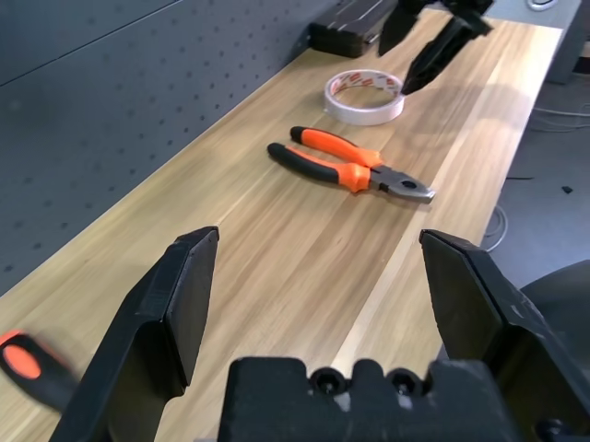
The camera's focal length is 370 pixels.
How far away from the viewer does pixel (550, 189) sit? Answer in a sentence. Looking through the camera, pixel (550, 189) is about 107.0cm away.
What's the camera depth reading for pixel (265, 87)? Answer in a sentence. The distance between the lens and pixel (265, 87) is 43.2cm.
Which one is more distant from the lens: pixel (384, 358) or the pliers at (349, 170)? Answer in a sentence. In terms of distance to the camera, between pixel (384, 358) and the pliers at (349, 170) the larger belongs to the pliers at (349, 170).
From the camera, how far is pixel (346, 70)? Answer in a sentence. Pixel (346, 70) appears at a camera distance of 45.0cm.
